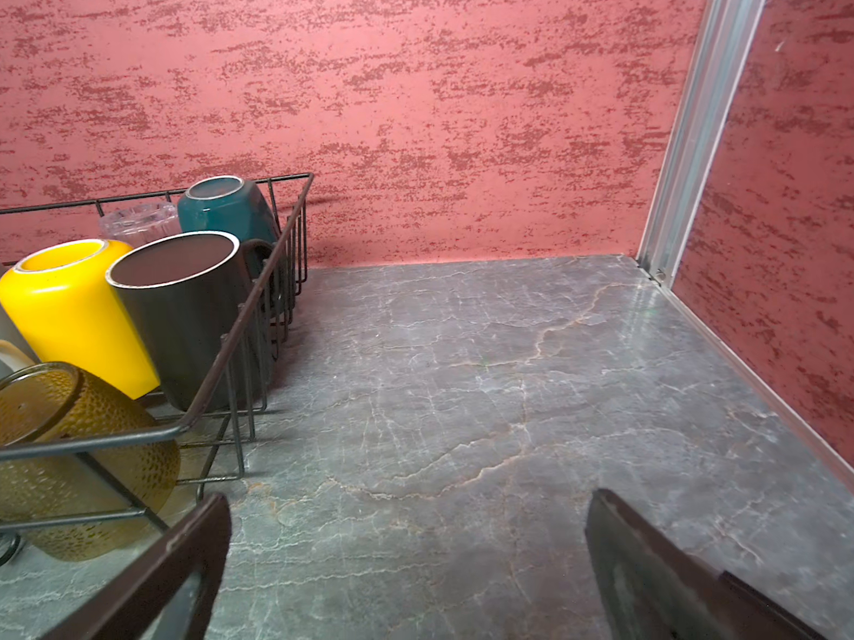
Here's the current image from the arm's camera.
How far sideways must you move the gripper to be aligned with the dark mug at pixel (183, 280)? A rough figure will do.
It's 5 in to the left.
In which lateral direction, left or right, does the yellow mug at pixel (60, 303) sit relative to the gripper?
Left, judging by the image.
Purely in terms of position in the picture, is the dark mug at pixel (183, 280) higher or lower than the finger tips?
The dark mug at pixel (183, 280) is higher in the picture.
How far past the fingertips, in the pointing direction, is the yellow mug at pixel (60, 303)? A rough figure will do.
Roughly 6 in.
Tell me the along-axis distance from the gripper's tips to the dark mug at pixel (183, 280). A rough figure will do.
5 in or so.
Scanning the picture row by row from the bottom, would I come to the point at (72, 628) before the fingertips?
Yes.
